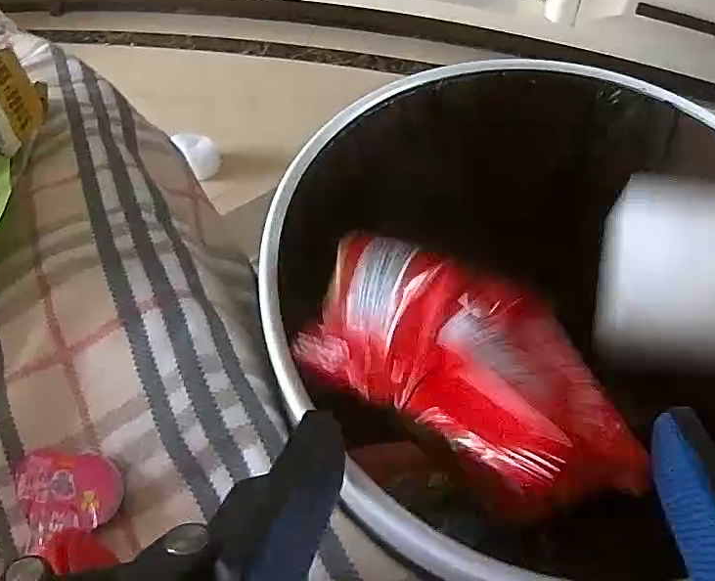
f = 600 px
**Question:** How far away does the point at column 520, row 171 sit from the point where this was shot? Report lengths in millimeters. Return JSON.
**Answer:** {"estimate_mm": 247}

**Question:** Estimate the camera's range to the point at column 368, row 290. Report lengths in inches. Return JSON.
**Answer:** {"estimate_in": 6}

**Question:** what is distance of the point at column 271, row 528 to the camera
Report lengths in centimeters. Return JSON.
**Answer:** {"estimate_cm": 8}

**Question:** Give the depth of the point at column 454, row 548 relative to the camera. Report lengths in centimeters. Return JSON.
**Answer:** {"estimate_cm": 12}

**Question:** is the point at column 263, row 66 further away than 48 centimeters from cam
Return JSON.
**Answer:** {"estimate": true}

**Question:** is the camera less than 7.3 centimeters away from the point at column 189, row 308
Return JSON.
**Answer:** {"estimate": false}

